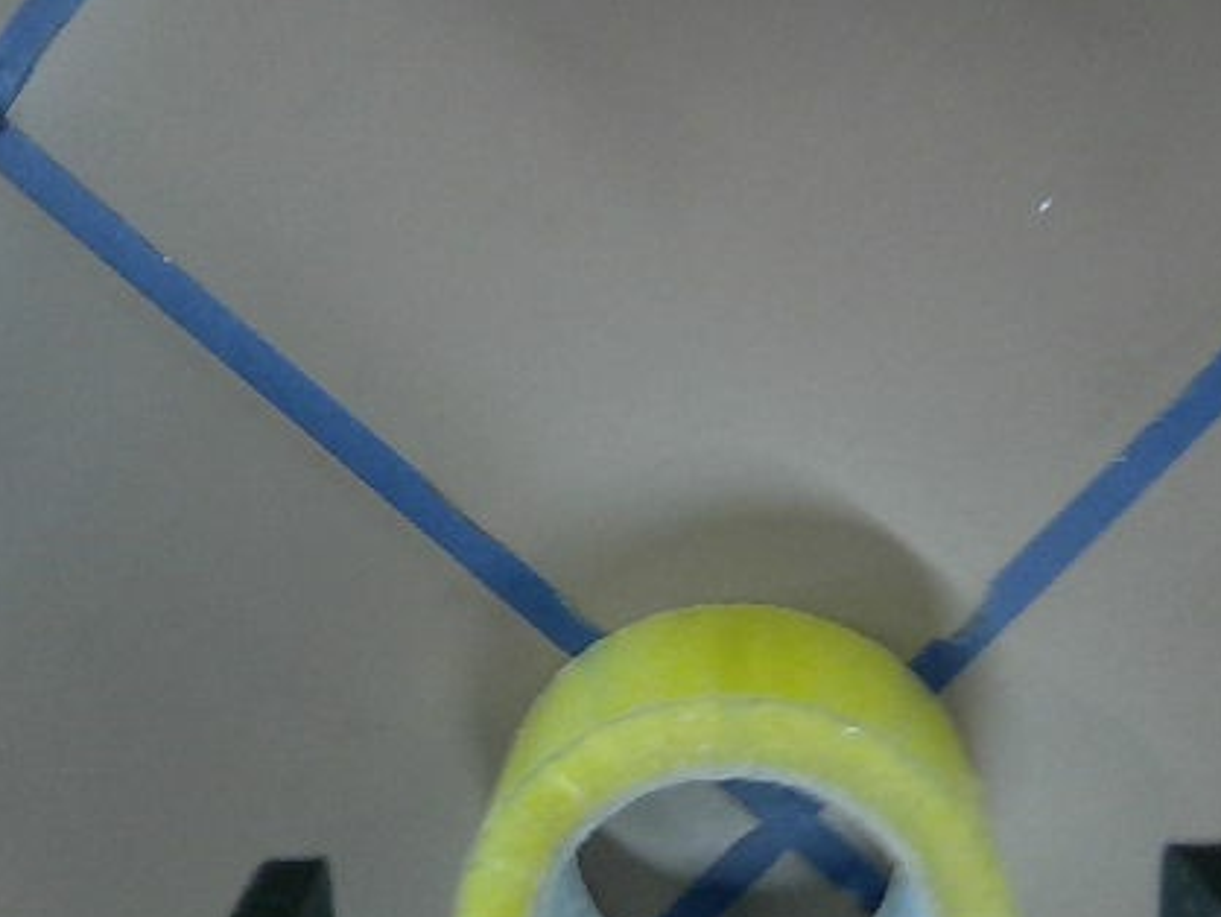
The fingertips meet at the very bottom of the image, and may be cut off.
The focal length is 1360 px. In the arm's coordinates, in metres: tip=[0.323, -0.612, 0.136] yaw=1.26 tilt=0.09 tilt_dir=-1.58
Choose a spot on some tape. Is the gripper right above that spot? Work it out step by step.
Tape: pixel (720, 693)
Going straight down, the gripper lands at: (748, 563)
Gap right in the image ≈ -0.005 m
Gap up in the image ≈ -0.014 m
Image right, in the arm's axes = (cos(yaw), sin(yaw)) = (cos(1.26), sin(1.26)) = (0.306, 0.952)
Image up, in the arm's axes = (-sin(yaw), cos(yaw)) = (-0.952, 0.306)
Move = gap right × image right + gap up × image up = -0.005 × (0.306, 0.952) + (-0.014) × (-0.952, 0.306) = (0.012, -0.009) m
Goal = tip + move = (0.323, -0.612) + (0.012, -0.009) = (0.335, -0.621) m
Distance to move = √(0.012² + (-0.009)²) = 0.015 m
Lined up (within 0.02 m)? 0.015 < 0.02, so yes
